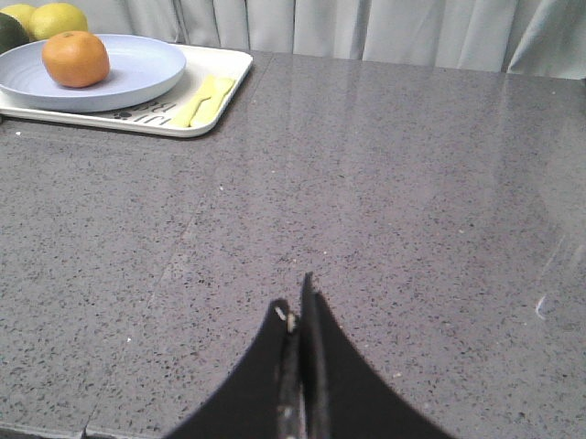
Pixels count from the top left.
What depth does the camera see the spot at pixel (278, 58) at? around 713 millimetres
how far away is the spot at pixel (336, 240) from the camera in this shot around 364 millimetres
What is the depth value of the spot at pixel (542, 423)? around 249 millimetres
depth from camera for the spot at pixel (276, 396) around 72 millimetres
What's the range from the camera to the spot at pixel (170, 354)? around 271 millimetres
